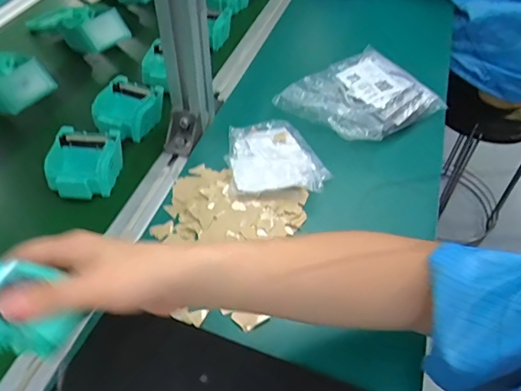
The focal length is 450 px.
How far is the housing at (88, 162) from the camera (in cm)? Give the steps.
Edges: (43, 163), (123, 163)
Physical size ≈ 9.4 cm
Apparent size = 123 − 43 = 80 px
Depth = focal length × physical size / apparent size = 450 × 9.4 / 80 = 52.9 cm
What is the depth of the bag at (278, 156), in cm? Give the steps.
Edges: (231, 171), (329, 171)
Physical size ≈ 12.1 cm
Apparent size = 329 − 231 = 98 px
Depth = focal length × physical size / apparent size = 450 × 12.1 / 98 = 55.6 cm
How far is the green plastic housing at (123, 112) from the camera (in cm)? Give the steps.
Edges: (94, 99), (160, 119)
Physical size ≈ 9.3 cm
Apparent size = √((160 − 94)² + (119 − 99)²) = 69 px
Depth = focal length × physical size / apparent size = 450 × 9.3 / 69 = 60.7 cm
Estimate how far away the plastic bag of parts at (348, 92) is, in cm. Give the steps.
Edges: (273, 98), (445, 107)
Physical size ≈ 23.7 cm
Apparent size = √((445 − 273)² + (107 − 98)²) = 172 px
Depth = focal length × physical size / apparent size = 450 × 23.7 / 172 = 62.0 cm
